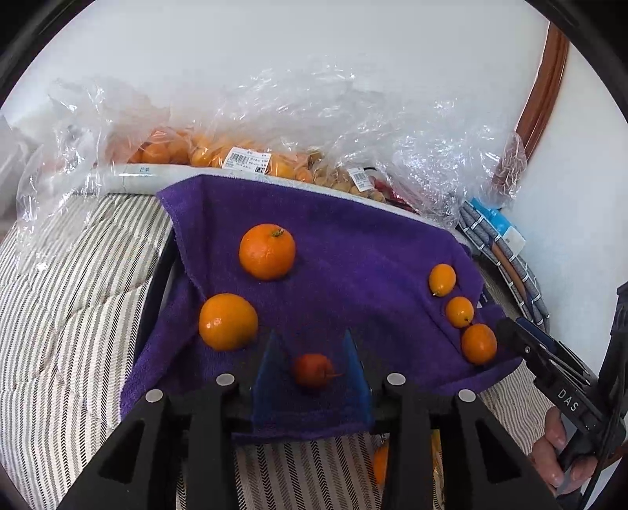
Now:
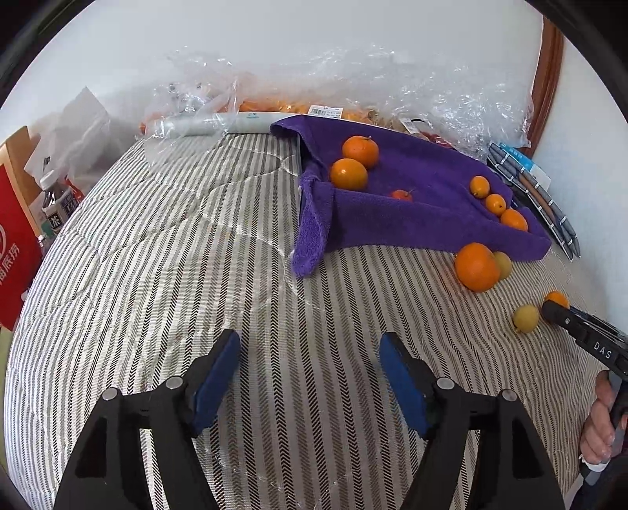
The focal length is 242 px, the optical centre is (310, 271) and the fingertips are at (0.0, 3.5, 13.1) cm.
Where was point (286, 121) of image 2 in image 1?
[172, 192]
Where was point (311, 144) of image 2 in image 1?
[189, 245]
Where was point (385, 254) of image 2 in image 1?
[268, 460]
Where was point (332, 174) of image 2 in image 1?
[200, 322]
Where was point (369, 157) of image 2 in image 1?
[278, 263]
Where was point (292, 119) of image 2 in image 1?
[183, 187]
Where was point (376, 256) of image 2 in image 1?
[255, 465]
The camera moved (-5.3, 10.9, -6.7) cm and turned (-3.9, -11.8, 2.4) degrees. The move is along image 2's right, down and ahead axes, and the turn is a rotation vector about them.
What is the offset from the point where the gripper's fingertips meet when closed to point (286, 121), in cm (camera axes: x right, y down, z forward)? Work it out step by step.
Match in image 1: (172, 192)
Lens distortion: too large to triangulate
Depth ≈ 25.2 cm
Right of the camera ≈ -2.9 cm
Down from the camera ≈ -18.3 cm
Offset = (right, down, depth) − fingertips = (-2.9, -18.3, 25.2) − (0.0, 3.5, 13.1) = (-2.9, -21.8, 12.1) cm
Between the fingers? no
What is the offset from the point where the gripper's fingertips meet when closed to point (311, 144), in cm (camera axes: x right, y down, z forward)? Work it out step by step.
Match in image 1: (189, 245)
Lens distortion: too large to triangulate
Depth ≈ 23.1 cm
Right of the camera ≈ 0.1 cm
Down from the camera ≈ -13.5 cm
Offset = (right, down, depth) − fingertips = (0.1, -13.5, 23.1) − (0.0, 3.5, 13.1) = (0.1, -17.0, 10.0) cm
Between the fingers? no
